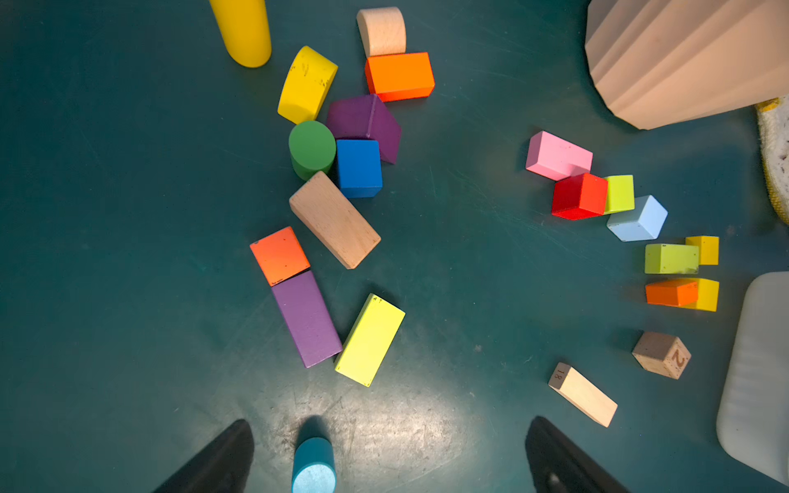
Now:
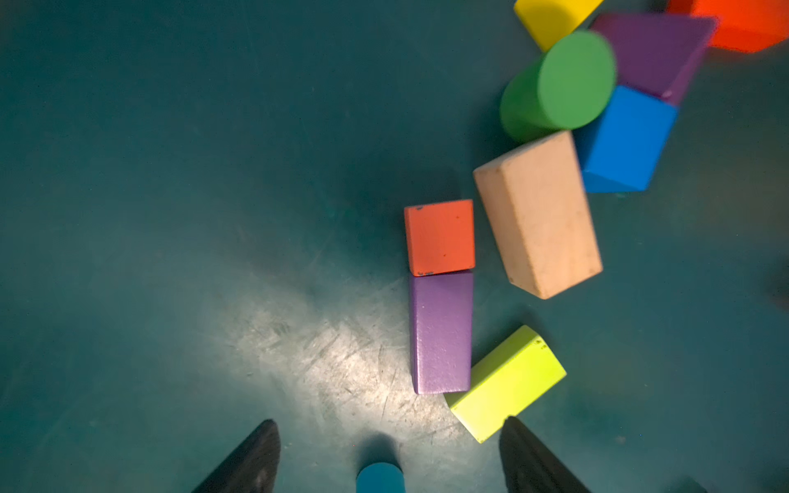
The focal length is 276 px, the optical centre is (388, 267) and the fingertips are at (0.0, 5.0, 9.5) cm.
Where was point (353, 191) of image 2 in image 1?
[213, 248]
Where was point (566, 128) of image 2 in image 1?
[318, 170]
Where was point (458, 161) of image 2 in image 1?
[279, 206]
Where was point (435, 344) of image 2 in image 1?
[304, 326]
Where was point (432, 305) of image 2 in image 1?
[291, 301]
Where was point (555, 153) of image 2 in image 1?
[319, 184]
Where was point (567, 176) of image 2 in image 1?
[332, 194]
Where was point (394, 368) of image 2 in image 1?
[290, 360]
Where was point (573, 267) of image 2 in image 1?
[361, 242]
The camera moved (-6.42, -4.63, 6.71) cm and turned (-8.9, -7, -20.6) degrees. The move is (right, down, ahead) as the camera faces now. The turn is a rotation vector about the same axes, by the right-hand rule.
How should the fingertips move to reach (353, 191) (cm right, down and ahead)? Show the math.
Same point in image 1: (213, 248)
Lens distortion: small
With the camera's turn undone = (213, 248) rotated by (8.9, 7, 20.6) degrees = (275, 154)
Shift in x = 275 − 353 = -78 px
Pixels from centre = 275 − 388 = -113 px
Depth = (focal length × move right − pixels from centre × move ahead) ÷ shift = (276 × (-6.42) − (-113) × 6.71) ÷ (-78) = (-1771.92 − (-758.23)) ÷ (-78) = -1013.69 ÷ (-78) = 13.0 cm
Right of the camera ≈ -1.7 cm
Down from the camera ≈ -3.3 cm
From the fingertips = (right, down, depth) − fingertips = (-1.7, -3.3, 13.0) − (0.0, 5.0, 9.5) = (-1.7, -8.3, 3.5) cm
Would closing now pinch that exact spot? no
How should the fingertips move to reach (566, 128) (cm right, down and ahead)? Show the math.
Same point in image 1: (318, 170)
Lens distortion: small
With the camera's turn undone = (318, 170) rotated by (8.9, 7, 20.6) degrees = (397, 107)
Shift in x = 397 − 566 = -169 px
Pixels from centre = 397 − 388 = 9 px
Depth = (focal length × move right − pixels from centre × move ahead) ÷ shift = (276 × (-6.42) − 9 × 6.71) ÷ (-169) = (-1771.92 − 60.39) ÷ (-169) = -1832.31 ÷ (-169) = 10.8 cm
Right of the camera ≈ 7.0 cm
Down from the camera ≈ -5.1 cm
From the fingertips = (right, down, depth) − fingertips = (7.0, -5.1, 10.8) − (0.0, 5.0, 9.5) = (7.0, -10.1, 1.3) cm
Would closing now pinch that exact spot? no
